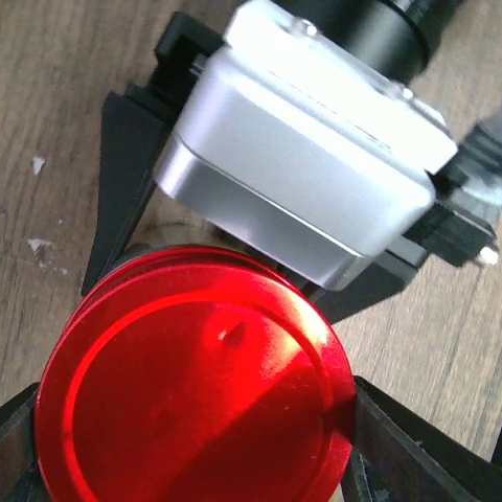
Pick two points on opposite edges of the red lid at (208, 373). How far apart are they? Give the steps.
Physical size ~ 5.8 cm
Edge pixels: (44, 374), (350, 373)
Size in the image = sqrt((350 - 44)**2 + (374 - 373)**2) = 306 px
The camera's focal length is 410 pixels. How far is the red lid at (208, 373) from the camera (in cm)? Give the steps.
Distance = focal length * physical size / size in the image = 410 * 5.8 / 306 = 7.8 cm
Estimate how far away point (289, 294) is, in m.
0.078
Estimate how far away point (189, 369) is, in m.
0.078
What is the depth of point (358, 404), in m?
0.077
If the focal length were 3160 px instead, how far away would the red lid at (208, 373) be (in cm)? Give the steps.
Distance = focal length * physical size / size in the image = 3160 * 5.8 / 306 = 59.9 cm
